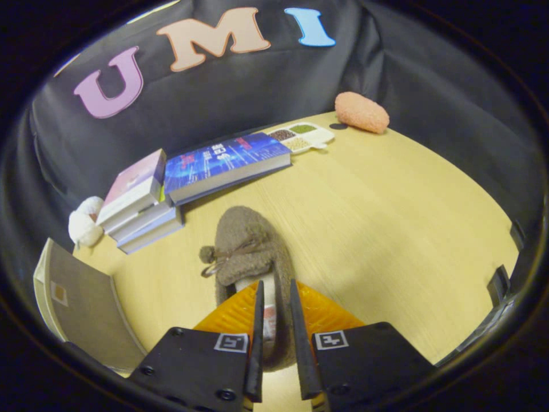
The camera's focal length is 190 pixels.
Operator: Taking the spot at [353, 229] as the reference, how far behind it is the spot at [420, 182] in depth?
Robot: approximately 4.7cm
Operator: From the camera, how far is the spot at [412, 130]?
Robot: approximately 56.3cm
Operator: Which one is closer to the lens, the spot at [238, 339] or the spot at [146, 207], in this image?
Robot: the spot at [238, 339]
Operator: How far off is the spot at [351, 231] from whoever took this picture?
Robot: approximately 25.6cm
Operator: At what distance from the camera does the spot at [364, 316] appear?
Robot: approximately 16.4cm
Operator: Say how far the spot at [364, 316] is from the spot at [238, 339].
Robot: approximately 17.8cm
